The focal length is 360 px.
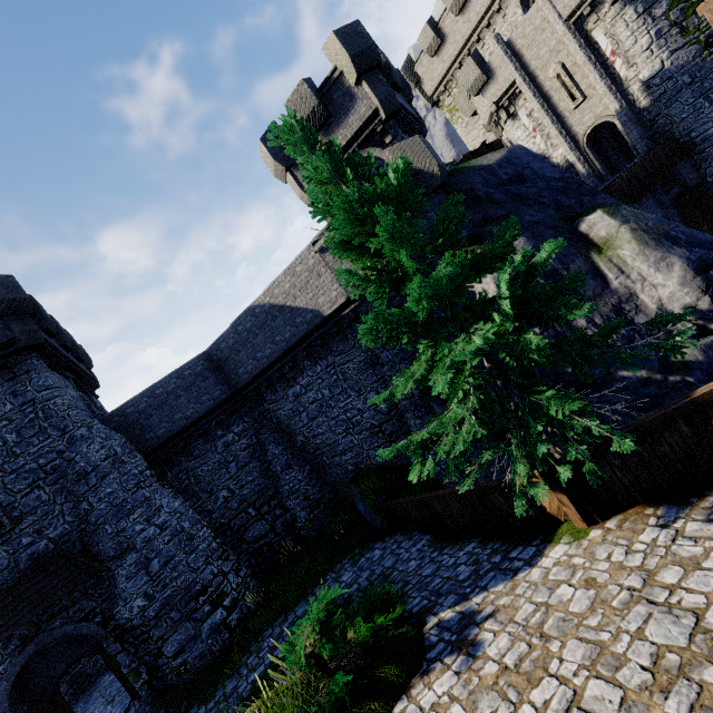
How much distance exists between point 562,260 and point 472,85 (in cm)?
1972

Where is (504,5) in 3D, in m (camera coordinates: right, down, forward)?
(9.97, -23.74, 24.08)

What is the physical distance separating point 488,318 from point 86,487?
52.3 feet

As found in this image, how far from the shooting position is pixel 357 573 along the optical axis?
39.6 ft

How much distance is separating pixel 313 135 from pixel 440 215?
11.1 feet

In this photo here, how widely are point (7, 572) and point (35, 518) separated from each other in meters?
1.78

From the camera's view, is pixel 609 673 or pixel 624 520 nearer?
pixel 609 673

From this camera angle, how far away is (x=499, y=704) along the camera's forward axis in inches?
159

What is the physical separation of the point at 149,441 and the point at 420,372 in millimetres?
14884

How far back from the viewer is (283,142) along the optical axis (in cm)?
820

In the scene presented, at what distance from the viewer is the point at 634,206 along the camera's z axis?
14.9m

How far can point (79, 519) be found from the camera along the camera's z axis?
1379cm

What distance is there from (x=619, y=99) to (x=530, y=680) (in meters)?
26.2

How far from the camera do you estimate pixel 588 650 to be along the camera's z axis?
4094mm

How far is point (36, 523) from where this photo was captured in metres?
13.3

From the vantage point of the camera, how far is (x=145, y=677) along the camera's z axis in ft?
43.4

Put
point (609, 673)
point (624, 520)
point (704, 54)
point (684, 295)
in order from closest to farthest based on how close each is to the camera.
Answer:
point (609, 673) → point (624, 520) → point (684, 295) → point (704, 54)

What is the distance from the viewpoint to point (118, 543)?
533 inches

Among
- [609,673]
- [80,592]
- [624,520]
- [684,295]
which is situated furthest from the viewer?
[80,592]

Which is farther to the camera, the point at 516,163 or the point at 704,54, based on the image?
the point at 704,54

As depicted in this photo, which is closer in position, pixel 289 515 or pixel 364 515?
pixel 364 515

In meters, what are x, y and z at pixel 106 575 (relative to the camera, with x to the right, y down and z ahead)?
(-9.50, 8.32, 13.55)

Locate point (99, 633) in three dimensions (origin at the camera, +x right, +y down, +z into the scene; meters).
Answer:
(-9.47, 10.20, 13.14)
